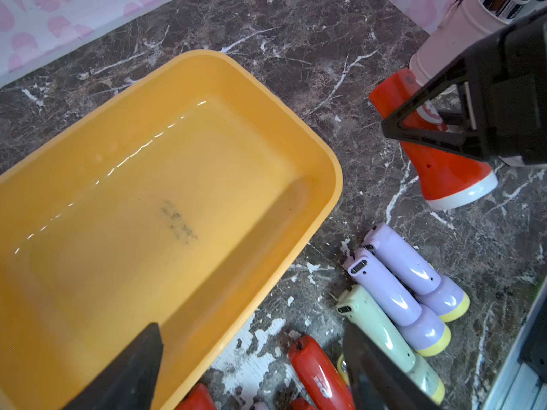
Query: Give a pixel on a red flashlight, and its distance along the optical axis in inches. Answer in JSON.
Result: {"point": [310, 362], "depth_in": 9.4}
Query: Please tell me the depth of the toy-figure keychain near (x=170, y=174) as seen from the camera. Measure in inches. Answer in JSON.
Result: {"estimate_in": null}
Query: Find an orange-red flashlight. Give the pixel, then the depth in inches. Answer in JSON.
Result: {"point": [443, 171], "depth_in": 7.7}
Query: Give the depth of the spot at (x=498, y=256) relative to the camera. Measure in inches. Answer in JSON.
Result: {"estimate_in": 14.3}
